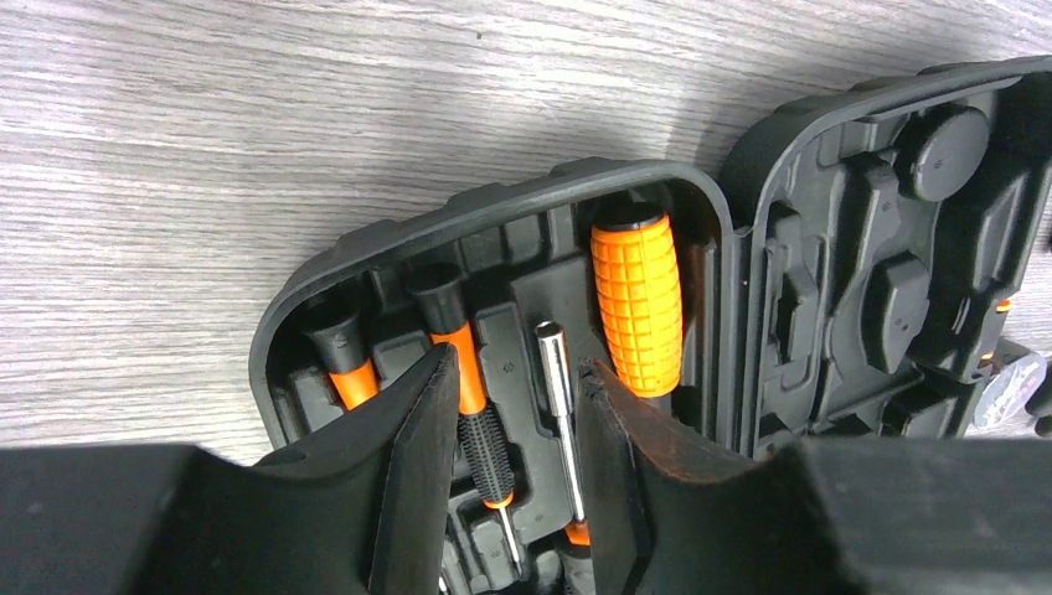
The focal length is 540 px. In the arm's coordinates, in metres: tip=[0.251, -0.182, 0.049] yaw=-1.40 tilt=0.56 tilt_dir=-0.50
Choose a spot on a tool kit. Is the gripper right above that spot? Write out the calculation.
Tool kit: at (783, 291)
Spot straight below the gripper: (499, 342)
Gap right in the picture ≈ 0.118 m
Gap up in the picture ≈ -0.006 m (measured in the arm's xy plane; from this camera angle, the point appears above the landing spot)
Picture right, in the arm's axes = (cos(yaw), sin(yaw)) = (cos(-1.40), sin(-1.40)) = (0.170, -0.985)
Picture up, in the arm's axes = (-sin(yaw), cos(yaw)) = (0.985, 0.170)
Move = gap right × picture right + gap up × picture up = 0.118 × (0.170, -0.985) + (-0.006) × (0.985, 0.170) = (0.014, -0.117) m
Goal = tip + move = (0.251, -0.182) + (0.014, -0.117) = (0.265, -0.299) m
Distance to move = √(0.014² + (-0.117)²) = 0.118 m
Lined up (within 0.02 m)? 0.118 ≥ 0.02, so no
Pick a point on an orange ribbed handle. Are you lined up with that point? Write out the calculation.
Orange ribbed handle: at (633, 253)
Spot straight below the gripper: (499, 342)
Gap right in the picture ≈ 0.041 m
Gap up in the picture ≈ 0.024 m
Picture right, in the arm's axes = (cos(yaw), sin(yaw)) = (cos(-1.40), sin(-1.40)) = (0.170, -0.985)
Picture up, in the arm's axes = (-sin(yaw), cos(yaw)) = (0.985, 0.170)
Move = gap right × picture right + gap up × picture up = 0.041 × (0.170, -0.985) + 0.024 × (0.985, 0.170) = (0.031, -0.036) m
Goal = tip + move = (0.251, -0.182) + (0.031, -0.036) = (0.282, -0.218) m
Distance to move = √(0.031² + (-0.036)²) = 0.048 m
Lined up (within 0.02 m)? 0.048 ≥ 0.02, so no
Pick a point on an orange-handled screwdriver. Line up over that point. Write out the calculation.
Orange-handled screwdriver: at (432, 285)
Spot straight below the gripper: (499, 342)
Gap right in the picture ≈ -0.019 m
Gap up in the picture ≈ 0.021 m
Picture right, in the arm's axes = (cos(yaw), sin(yaw)) = (cos(-1.40), sin(-1.40)) = (0.170, -0.985)
Picture up, in the arm's axes = (-sin(yaw), cos(yaw)) = (0.985, 0.170)
Move = gap right × picture right + gap up × picture up = -0.019 × (0.170, -0.985) + 0.021 × (0.985, 0.170) = (0.017, 0.022) m
Goal = tip + move = (0.251, -0.182) + (0.017, 0.022) = (0.268, -0.160) m
Distance to move = √(0.017² + 0.022²) = 0.028 m
Lined up before moving (within 0.02 m)? 0.028 ≥ 0.02, so no
